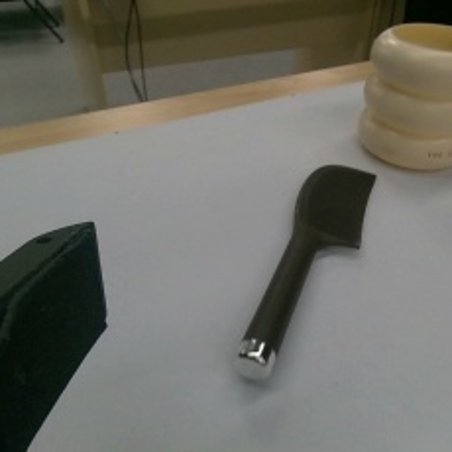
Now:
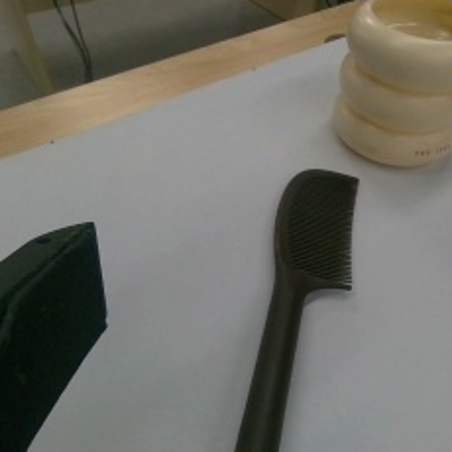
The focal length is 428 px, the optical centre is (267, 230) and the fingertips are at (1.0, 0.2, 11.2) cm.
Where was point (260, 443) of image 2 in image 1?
[267, 333]
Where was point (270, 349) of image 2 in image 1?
[280, 274]
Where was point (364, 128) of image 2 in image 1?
[384, 134]
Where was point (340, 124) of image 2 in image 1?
[364, 135]
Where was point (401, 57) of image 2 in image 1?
[416, 67]
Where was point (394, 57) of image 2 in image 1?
[409, 68]
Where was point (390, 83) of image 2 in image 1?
[406, 90]
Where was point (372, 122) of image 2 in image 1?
[391, 127]
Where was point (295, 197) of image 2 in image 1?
[317, 180]
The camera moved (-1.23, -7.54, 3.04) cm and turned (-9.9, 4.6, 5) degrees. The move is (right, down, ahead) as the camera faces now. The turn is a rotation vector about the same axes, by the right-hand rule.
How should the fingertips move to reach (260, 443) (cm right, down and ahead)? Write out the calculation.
In image 1: (267, 333)
Lens distortion: small
Without the rotation = (267, 333) rotated by (9.9, -4.6, -5) degrees = (239, 258)
Disparity in y = 258 - 443 = -185 px
Pixels from centre = 258 - 230 = 28 px
Depth = (focal length · move down - pixels from centre · move ahead) / disparity = (428 · (-7.54) - 28 · 3.04) / (-185) = (-3227.12 - 85.12) / (-185) = -3312.24 / (-185) = 17.9 cm
Right of the camera = (x - centre x) · depth / focal length = (260 - 267) · 17.9 / 428 = -0.3 cm
Down from the camera = (y - centre y) · depth / focal length = (443 - 230) · 17.9 / 428 = 8.9 cm
From the fingertips = (right, down, depth) - fingertips = (-0.3, 8.9, 17.9) - (1.0, 0.2, 11.2) = (-1.3, 8.7, 6.7) cm
Between the fingers? no
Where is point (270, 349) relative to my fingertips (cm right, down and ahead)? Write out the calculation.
In image 1: (280, 274)
Lens distortion: small
Without the rotation = (280, 274) rotated by (9.9, -4.6, -5) degrees = (246, 200)
Disparity in y = 200 - 349 = -149 px
Pixels from centre = 200 - 230 = -30 px
Depth = (focal length · move down - pixels from centre · move ahead) / disparity = (428 · (-7.54) - (-30) · 3.04) / (-149) = (-3227.12 - (-91.2)) / (-149) = -3135.92 / (-149) = 21.0 cm
Right of the camera = (x - centre x) · depth / focal length = (270 - 267) · 21.0 / 428 = 0.1 cm
Down from the camera = (y - centre y) · depth / focal length = (349 - 230) · 21.0 / 428 = 5.8 cm
From the fingertips = (right, down, depth) - fingertips = (0.1, 5.8, 21.0) - (1.0, 0.2, 11.2) = (-0.9, 5.6, 9.8) cm
Between the fingers? no
